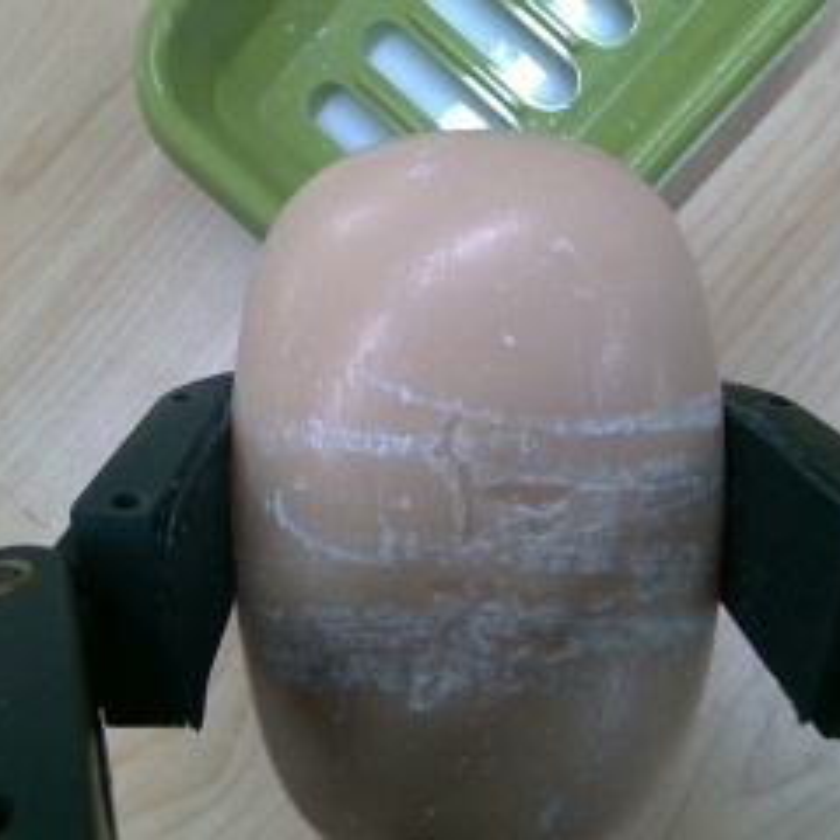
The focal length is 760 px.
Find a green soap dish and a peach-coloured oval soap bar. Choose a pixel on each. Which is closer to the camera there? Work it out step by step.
Green soap dish: at (281, 82), depth ~ 16.1 cm
Peach-coloured oval soap bar: at (477, 400), depth ~ 6.7 cm
Depths: 6.7 < 16.1
Closer: peach-coloured oval soap bar
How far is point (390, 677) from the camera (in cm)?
7.2
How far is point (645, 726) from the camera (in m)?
0.076
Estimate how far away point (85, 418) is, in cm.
18.2
